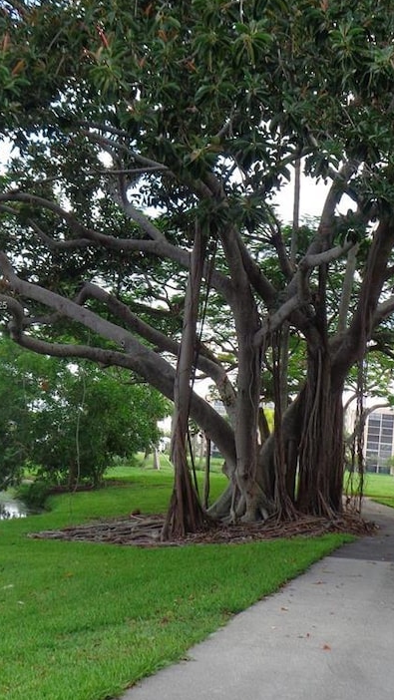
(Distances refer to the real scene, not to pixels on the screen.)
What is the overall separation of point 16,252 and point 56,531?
16.2 ft

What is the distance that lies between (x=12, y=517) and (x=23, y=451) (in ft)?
10.1

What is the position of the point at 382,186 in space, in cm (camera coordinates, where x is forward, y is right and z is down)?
(833, 178, -156)

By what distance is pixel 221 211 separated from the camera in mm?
9461

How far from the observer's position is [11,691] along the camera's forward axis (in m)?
5.09

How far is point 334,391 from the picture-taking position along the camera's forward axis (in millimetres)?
15018

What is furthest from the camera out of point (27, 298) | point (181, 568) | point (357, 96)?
point (27, 298)

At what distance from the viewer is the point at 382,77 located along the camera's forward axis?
288 inches

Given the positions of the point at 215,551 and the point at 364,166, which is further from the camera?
the point at 215,551

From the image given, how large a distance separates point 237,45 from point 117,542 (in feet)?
28.6

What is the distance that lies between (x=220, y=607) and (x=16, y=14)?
680cm

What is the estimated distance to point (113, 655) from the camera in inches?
235

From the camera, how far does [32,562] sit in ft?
36.5

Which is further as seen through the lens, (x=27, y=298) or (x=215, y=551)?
(x=27, y=298)

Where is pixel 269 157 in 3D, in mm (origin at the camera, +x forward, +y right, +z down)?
(8148, 683, -1811)

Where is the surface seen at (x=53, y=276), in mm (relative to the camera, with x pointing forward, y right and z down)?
(15910, -2614, -1338)

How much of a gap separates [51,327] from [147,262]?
10.9 feet

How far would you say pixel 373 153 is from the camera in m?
8.58

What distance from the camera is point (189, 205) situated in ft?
40.7

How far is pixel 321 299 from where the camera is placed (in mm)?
14511

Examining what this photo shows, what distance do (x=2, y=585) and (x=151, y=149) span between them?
15.7 feet

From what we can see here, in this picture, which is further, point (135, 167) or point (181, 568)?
point (135, 167)

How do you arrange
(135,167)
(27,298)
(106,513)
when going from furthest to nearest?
(106,513) → (27,298) → (135,167)
